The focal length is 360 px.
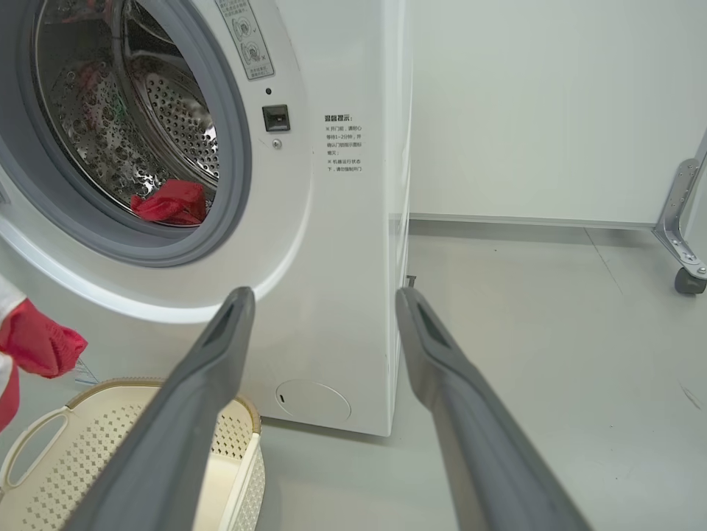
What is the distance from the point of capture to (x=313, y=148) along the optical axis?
300 mm

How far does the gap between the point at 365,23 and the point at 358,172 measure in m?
0.099

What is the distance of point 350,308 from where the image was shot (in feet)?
1.268

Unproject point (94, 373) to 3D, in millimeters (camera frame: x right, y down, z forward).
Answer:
(-439, 182, 558)

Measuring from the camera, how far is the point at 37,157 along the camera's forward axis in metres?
0.398

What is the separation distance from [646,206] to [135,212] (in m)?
1.006

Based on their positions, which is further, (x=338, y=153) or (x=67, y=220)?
(x=67, y=220)

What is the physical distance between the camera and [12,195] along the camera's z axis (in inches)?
15.66

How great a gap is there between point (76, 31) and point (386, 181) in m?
0.545

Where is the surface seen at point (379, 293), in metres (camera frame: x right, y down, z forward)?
(0.025, 0.028, 0.371)

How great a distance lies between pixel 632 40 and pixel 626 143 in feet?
0.615

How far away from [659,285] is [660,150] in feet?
0.893

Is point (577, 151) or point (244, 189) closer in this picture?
point (244, 189)

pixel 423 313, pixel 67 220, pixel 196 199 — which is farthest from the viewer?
pixel 196 199

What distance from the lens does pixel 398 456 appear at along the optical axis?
0.516 m

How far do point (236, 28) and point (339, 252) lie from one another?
195mm

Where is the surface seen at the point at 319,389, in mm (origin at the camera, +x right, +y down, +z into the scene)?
(-45, 163, 474)

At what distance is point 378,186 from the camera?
309 millimetres

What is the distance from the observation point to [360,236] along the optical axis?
33.7 centimetres

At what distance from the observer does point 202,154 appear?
0.719 meters

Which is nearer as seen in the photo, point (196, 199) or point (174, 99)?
point (196, 199)

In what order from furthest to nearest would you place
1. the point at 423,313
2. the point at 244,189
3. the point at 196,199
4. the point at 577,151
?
the point at 577,151
the point at 196,199
the point at 244,189
the point at 423,313

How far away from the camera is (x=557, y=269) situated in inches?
34.76
